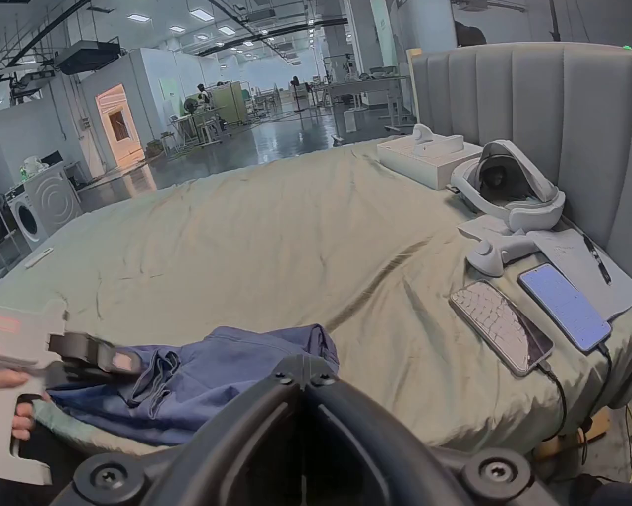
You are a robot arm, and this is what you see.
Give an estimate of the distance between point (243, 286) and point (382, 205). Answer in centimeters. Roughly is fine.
About 36 cm

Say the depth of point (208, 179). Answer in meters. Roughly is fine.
About 1.11 m

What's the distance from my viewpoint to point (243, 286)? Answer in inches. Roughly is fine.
About 18 in

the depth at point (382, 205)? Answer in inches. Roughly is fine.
About 25 in

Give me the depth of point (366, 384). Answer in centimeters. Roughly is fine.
About 29 cm

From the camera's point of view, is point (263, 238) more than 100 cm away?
No

